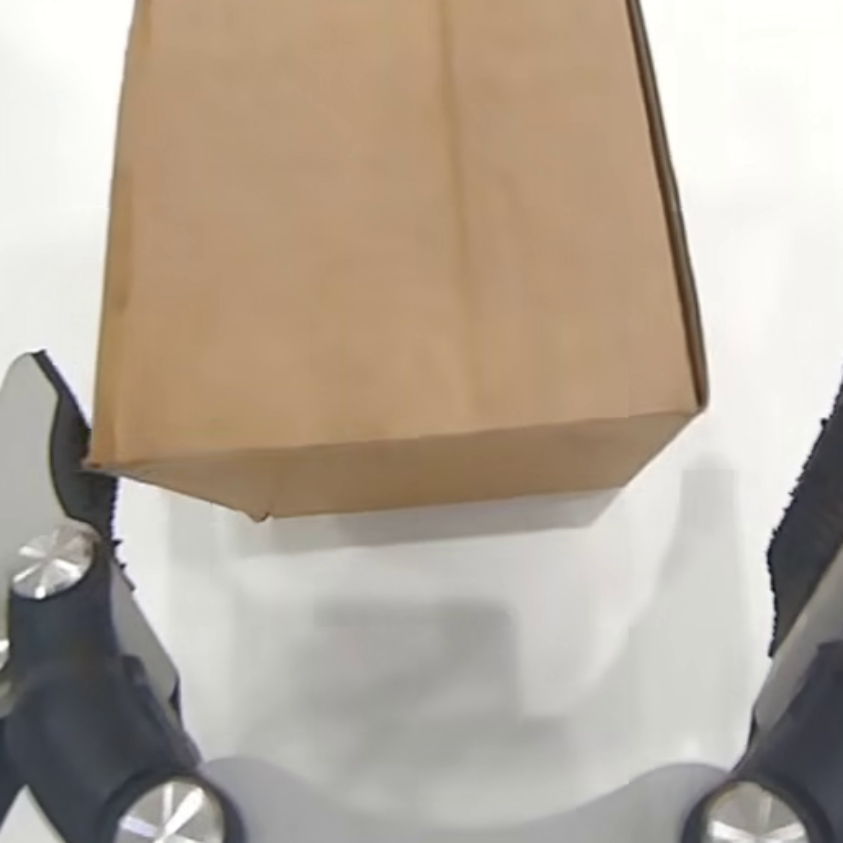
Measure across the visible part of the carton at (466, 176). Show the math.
Real size: about 7.8 cm
Opposite edges: (110, 204), (670, 160)
Apparent size = sqrt((670 - 110)^2 + (204 - 160)^2) = 562 px
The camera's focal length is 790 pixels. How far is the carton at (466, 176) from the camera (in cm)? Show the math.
Depth = focal length * real size / apparent size = 790 * 7.8 / 562 = 11.0 cm
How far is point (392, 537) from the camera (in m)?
0.174
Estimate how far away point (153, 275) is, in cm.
10.5
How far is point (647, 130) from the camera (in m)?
0.101
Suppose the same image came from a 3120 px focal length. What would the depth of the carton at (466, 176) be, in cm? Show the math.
Depth = focal length * real size / apparent size = 3120 * 7.8 / 562 = 43.3 cm
